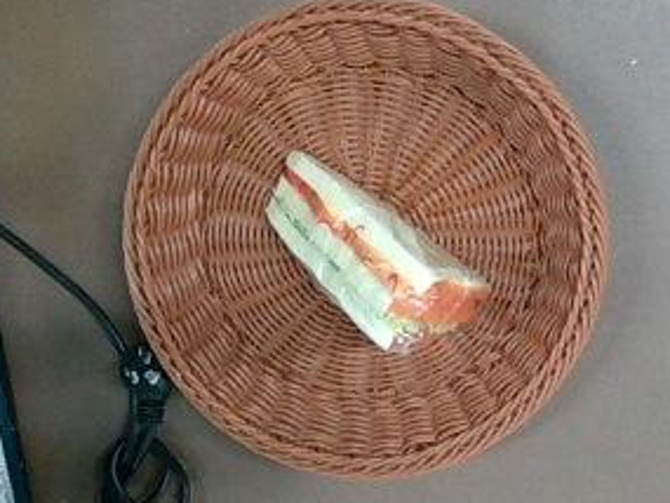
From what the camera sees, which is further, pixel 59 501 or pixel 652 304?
pixel 59 501

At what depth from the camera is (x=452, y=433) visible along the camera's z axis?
57.0 cm

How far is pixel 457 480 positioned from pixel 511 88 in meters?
0.271

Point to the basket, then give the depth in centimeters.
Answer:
(231, 297), 61.1 centimeters

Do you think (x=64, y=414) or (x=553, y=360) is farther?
(x=64, y=414)

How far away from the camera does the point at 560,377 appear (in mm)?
545

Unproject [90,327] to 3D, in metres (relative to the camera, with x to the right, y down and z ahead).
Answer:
(-0.164, 0.053, 0.641)

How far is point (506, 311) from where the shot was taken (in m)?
0.585

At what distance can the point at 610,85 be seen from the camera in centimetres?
57.1

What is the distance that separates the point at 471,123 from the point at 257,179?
0.141m

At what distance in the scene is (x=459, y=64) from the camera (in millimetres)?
545

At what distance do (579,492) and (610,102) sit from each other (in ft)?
0.872

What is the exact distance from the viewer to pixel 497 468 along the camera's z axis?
24.30 inches

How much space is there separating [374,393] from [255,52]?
22.9cm

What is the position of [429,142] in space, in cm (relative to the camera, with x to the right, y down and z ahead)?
(6.0, -6.8, 57.4)

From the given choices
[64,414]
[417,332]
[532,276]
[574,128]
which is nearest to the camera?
[417,332]

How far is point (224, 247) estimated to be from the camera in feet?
1.990

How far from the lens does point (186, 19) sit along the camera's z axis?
604 millimetres
